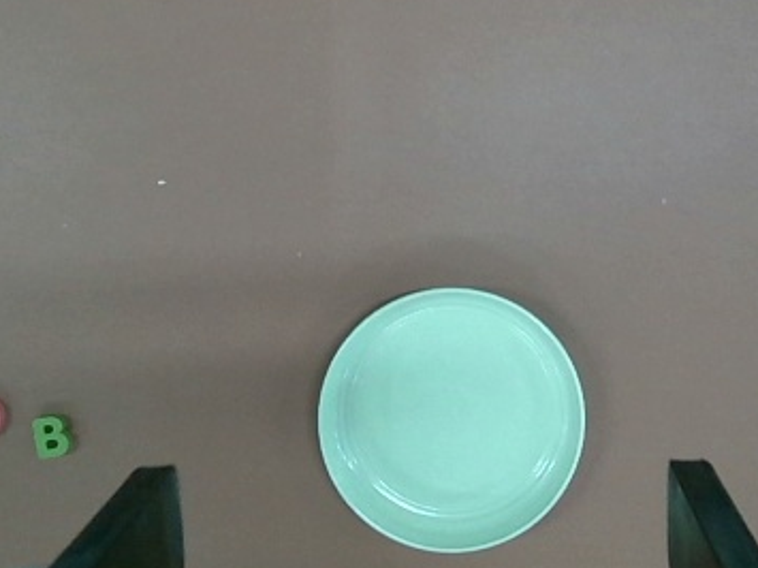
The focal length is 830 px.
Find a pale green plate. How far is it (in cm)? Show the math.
Position in the image: (453, 396)
Edges: (319, 420), (583, 420)
Size in pixels = 583 - 319 = 264 px
Real size ≈ 19.8 cm
Depth = focal length * real size / size in pixels = 830 * 19.8 / 264 = 62.2 cm
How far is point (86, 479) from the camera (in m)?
0.634
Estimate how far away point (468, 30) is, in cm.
63.6
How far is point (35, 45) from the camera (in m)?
0.632
